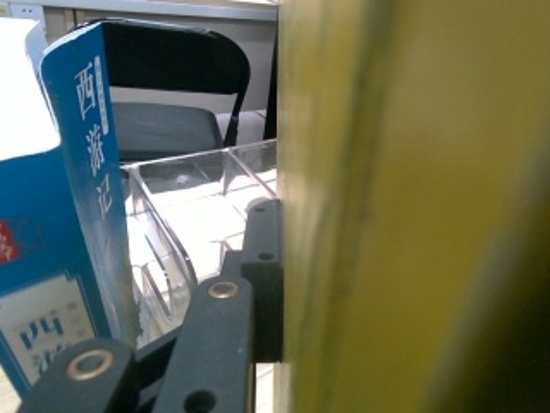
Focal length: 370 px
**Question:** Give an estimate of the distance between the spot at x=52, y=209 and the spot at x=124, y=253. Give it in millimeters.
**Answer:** 187 millimeters

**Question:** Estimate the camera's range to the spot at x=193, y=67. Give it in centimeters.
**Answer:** 93.2 centimeters

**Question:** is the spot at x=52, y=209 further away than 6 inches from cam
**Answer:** Nope

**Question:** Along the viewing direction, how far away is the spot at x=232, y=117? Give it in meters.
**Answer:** 1.150 meters

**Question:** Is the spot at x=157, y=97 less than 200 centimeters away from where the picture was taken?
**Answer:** Yep

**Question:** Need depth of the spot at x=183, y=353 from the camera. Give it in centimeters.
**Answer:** 6.3 centimeters

